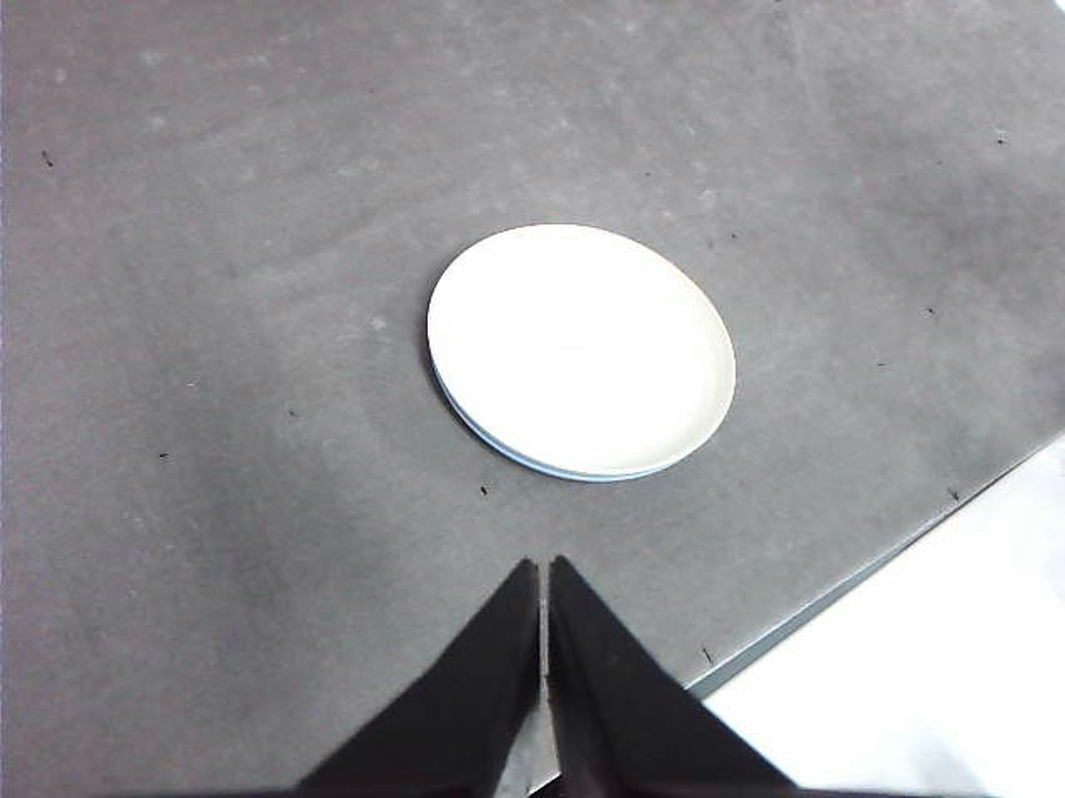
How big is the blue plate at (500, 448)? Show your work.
Physical size ≈ 20.8 cm
Edges: (430, 353), (734, 353)
Apparent size = 734 - 430 = 304 px
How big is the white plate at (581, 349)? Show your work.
Physical size ≈ 20.8 cm
Edges: (430, 353), (734, 353)
Apparent size = 734 - 430 = 304 px
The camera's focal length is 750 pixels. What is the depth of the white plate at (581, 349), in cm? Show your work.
Depth = focal length * physical size / apparent size = 750 * 20.8 / 304 = 51.3 cm
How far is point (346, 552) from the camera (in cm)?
41.7
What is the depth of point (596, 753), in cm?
7.7
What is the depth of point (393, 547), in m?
0.423
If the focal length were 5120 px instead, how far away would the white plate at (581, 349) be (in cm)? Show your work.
Depth = focal length * physical size / apparent size = 5120 * 20.8 / 304 = 350.3 cm
